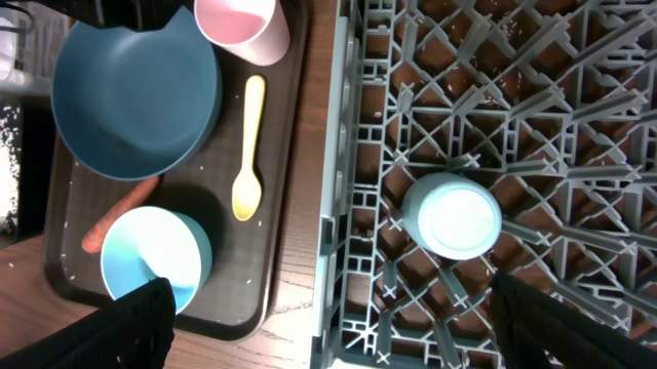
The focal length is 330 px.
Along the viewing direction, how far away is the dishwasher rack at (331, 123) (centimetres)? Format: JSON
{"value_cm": 26.0}
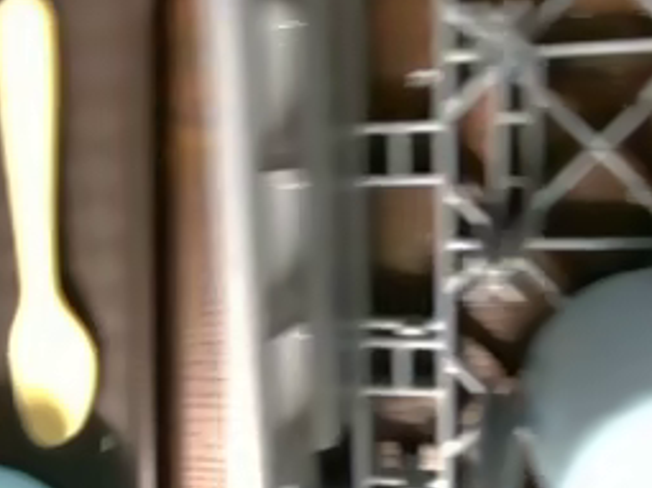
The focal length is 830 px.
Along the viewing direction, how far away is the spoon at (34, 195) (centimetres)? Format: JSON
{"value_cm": 29.3}
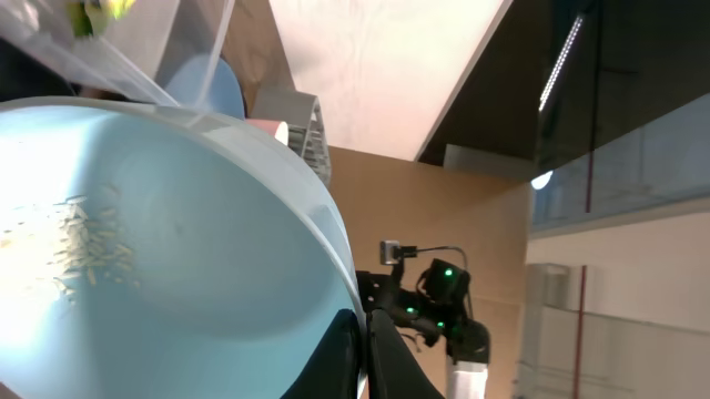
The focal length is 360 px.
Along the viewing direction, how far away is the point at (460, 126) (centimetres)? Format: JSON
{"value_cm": 94.2}
